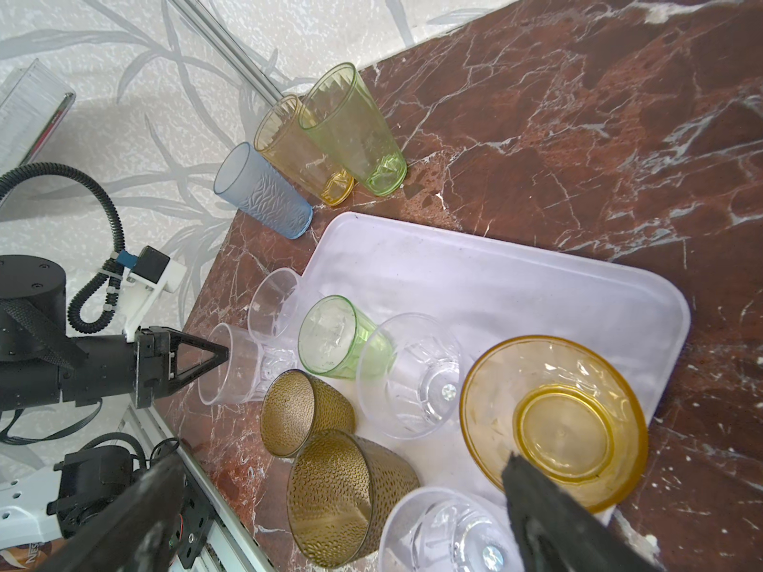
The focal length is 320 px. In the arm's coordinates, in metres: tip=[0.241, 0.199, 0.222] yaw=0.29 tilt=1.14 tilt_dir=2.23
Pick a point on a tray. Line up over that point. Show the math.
Tray: pixel (496, 289)
Going straight down, the gripper lands at: (521, 488)
Offset right in the picture ≈ 0.020 m (as if seen from straight overhead; perspective puts the point's pixel left of the landing spot)
Offset up in the picture ≈ 0.151 m
Picture right, in the arm's axes = (cos(yaw), sin(yaw)) = (cos(0.29), sin(0.29)) = (0.958, 0.286)
Picture up, in the arm's axes = (-sin(yaw), cos(yaw)) = (-0.286, 0.958)
Move = offset right × picture right + offset up × picture up = 0.020 × (0.958, 0.286) + 0.151 × (-0.286, 0.958) = (-0.024, 0.150) m
Goal = tip + move = (0.241, 0.199) + (-0.024, 0.150) = (0.217, 0.349) m
Length of the move = √((-0.024)² + 0.150²) = 0.152 m
Lined up to begin with (within 0.02 m)? 0.152 ≥ 0.02, so no
